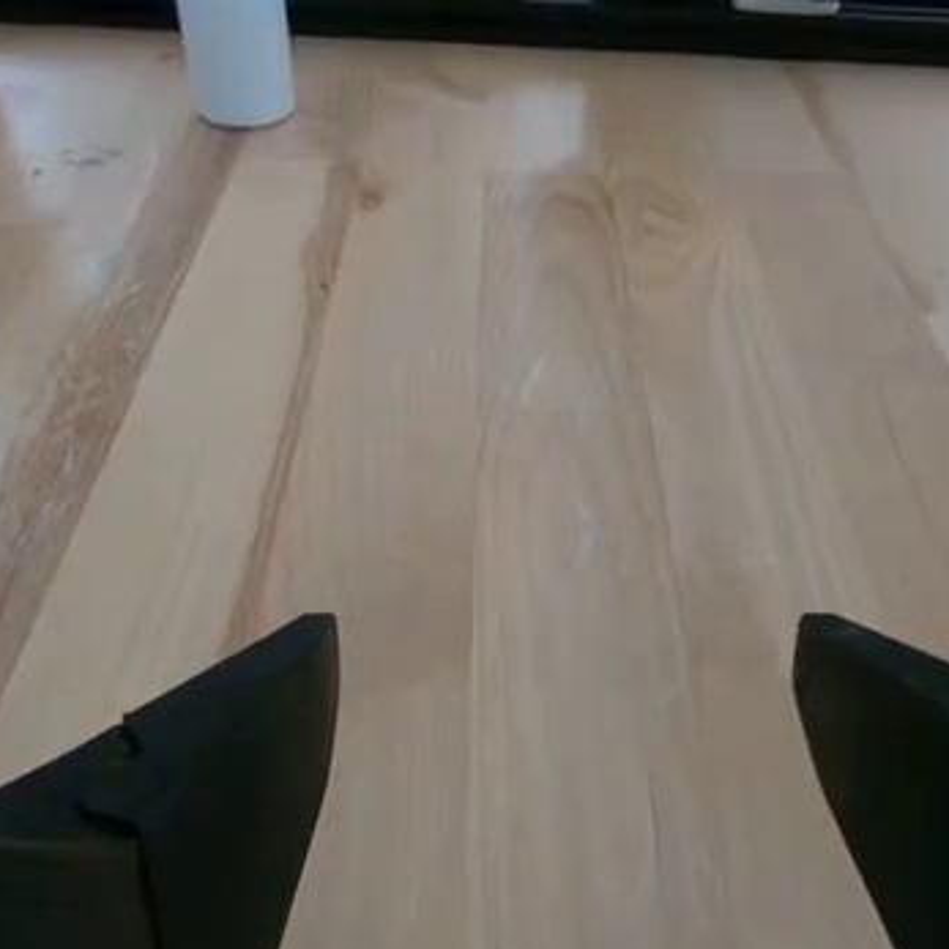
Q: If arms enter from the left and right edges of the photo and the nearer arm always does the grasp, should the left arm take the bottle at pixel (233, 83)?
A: yes
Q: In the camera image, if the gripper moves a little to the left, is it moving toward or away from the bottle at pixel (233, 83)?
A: toward
